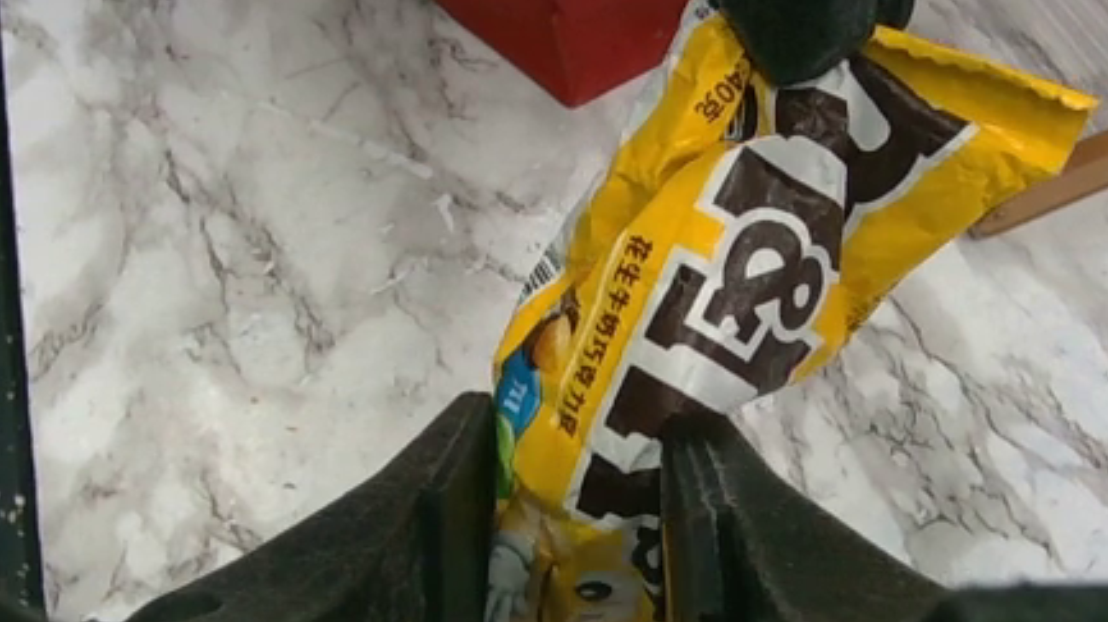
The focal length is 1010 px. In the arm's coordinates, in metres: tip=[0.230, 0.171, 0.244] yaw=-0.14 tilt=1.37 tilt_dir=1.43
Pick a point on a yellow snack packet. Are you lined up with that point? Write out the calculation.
Yellow snack packet: pixel (751, 221)
Spot straight below the gripper: (580, 412)
Error right in the picture ~ 0.019 m
Error up in the picture ~ 0.006 m
Picture right, in the arm's axes = (cos(yaw), sin(yaw)) = (cos(-0.14), sin(-0.14)) = (0.990, -0.140)
Picture up, in the arm's axes = (-sin(yaw), cos(yaw)) = (0.140, 0.990)
Move = error right * picture right + error up * picture up = 0.019 * (0.990, -0.140) + 0.006 * (0.140, 0.990) = (0.020, 0.003) m
Target = tip + move = (0.230, 0.171) + (0.020, 0.003) = (0.250, 0.174) m
Distance to move = sqrt(0.020**2 + 0.003**2) = 0.02022 m
Lined up (within 0.02 m)? 0.02022 >= 0.02, so no
